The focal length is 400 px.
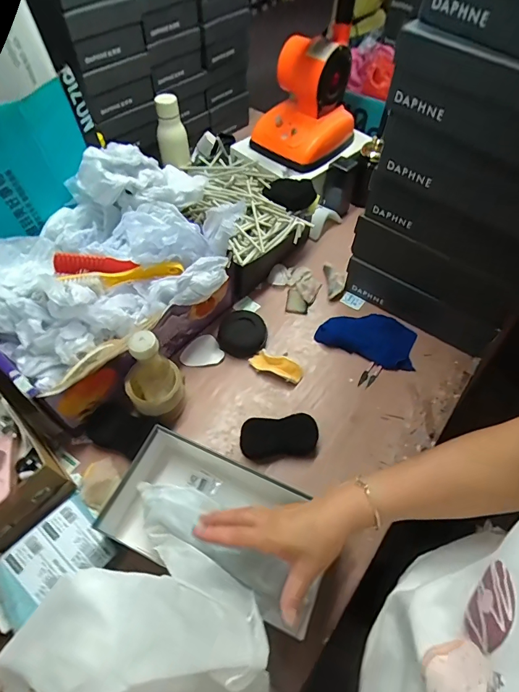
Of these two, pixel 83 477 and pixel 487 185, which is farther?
pixel 83 477

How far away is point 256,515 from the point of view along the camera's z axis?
0.434 meters

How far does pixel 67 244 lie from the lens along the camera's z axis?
0.665 meters

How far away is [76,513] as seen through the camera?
1.831 ft

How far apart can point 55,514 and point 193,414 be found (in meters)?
0.247

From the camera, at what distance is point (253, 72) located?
3.385 feet

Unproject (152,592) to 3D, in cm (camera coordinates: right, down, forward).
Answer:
(-8.3, 19.2, 31.1)

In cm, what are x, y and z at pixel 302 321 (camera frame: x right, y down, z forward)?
(8.6, -4.9, 80.3)

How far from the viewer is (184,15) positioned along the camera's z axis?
33.39 inches

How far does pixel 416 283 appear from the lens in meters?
0.739

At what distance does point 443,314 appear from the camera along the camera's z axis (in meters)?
0.766

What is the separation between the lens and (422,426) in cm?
68.7

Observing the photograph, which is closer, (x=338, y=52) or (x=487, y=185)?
(x=487, y=185)

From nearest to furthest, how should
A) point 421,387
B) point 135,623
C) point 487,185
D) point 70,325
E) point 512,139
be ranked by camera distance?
point 135,623
point 512,139
point 487,185
point 70,325
point 421,387

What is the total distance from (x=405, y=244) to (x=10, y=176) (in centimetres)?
65.1

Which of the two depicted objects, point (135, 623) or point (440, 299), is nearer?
point (135, 623)

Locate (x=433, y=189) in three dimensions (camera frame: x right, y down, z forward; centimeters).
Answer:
(25.9, -23.3, 59.5)

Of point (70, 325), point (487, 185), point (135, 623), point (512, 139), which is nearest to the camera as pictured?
point (135, 623)

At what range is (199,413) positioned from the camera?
0.692 meters

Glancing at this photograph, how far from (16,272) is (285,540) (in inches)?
23.30

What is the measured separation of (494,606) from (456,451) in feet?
0.531

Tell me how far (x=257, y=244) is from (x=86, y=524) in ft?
1.864

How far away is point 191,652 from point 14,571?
332 mm
